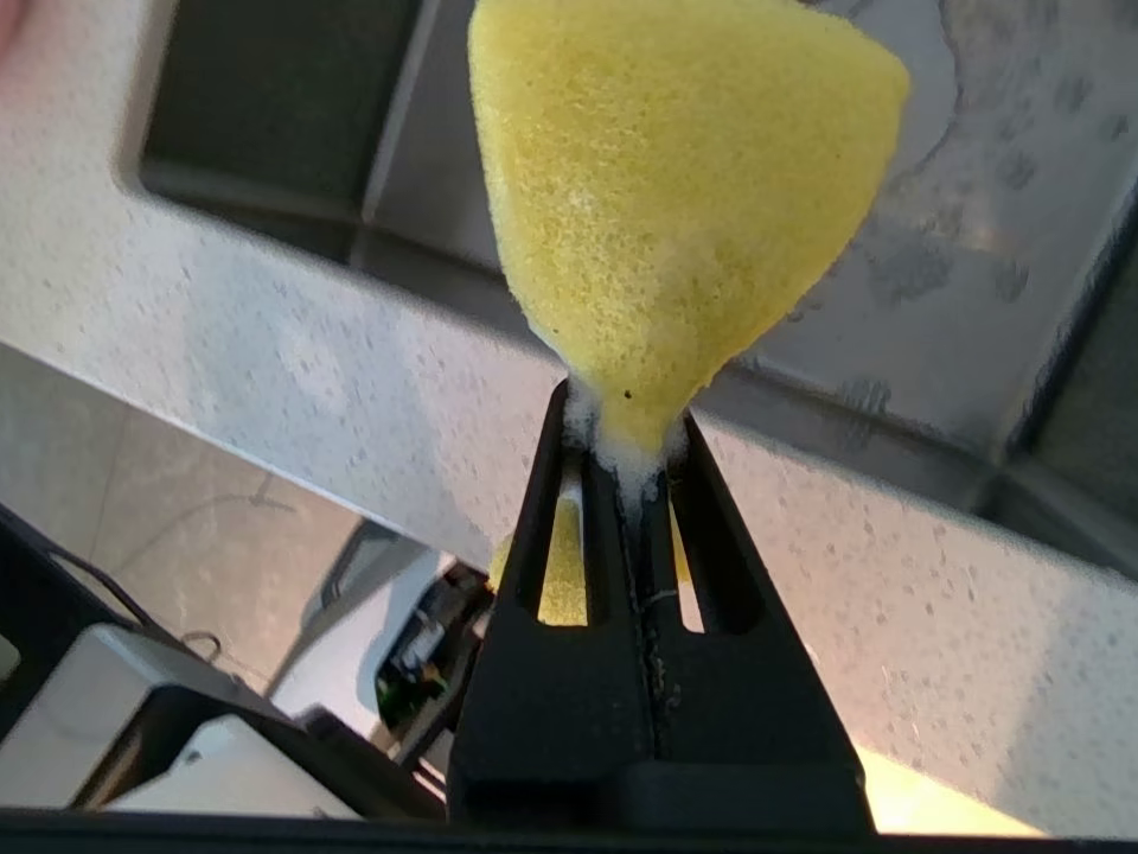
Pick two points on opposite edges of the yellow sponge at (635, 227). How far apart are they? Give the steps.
Physical span ≈ 4.7 cm
Edge pixels: (496, 227), (856, 227)
Span in pixels = 856 − 496 = 360 px
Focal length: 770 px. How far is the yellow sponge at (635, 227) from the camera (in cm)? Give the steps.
Depth = focal length × physical span ÷ span in pixels = 770 × 4.7 ÷ 360 = 10.1 cm
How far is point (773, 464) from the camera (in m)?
0.305
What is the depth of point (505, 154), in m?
0.099
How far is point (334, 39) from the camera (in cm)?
47.7
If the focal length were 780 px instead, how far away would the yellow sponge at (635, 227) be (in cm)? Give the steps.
Depth = focal length × physical span ÷ span in pixels = 780 × 4.7 ÷ 360 = 10.2 cm
